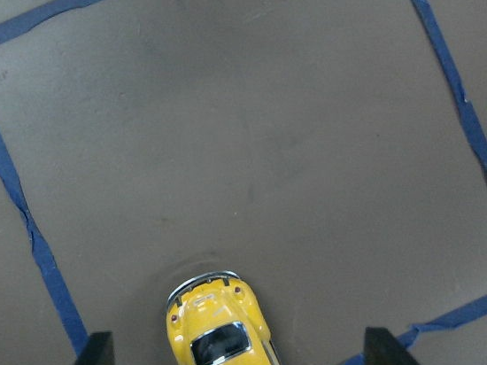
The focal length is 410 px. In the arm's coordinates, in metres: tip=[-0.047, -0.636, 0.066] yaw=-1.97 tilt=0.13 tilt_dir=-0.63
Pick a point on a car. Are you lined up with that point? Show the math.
Car: at (218, 332)
Where the gripper would land: (229, 319)
Gap right in the image ≈ -0.006 m
Gap up in the image ≈ -0.006 m
Image right, in the arm's axes = (cos(yaw), sin(yaw)) = (cos(-1.97), sin(-1.97)) = (-0.389, -0.921)
Image up, in the arm's axes = (-sin(yaw), cos(yaw)) = (0.921, -0.389)
Move = gap right × image right + gap up × image up = -0.006 × (-0.389, -0.921) + (-0.006) × (0.921, -0.389) = (-0.003, 0.008) m
Goal = tip + move = (-0.047, -0.636) + (-0.003, 0.008) = (-0.050, -0.628) m
Length of the move = √((-0.003)² + 0.008²) = 0.009 m
Lined up (within 0.02 m)? 0.009 < 0.02, so yes
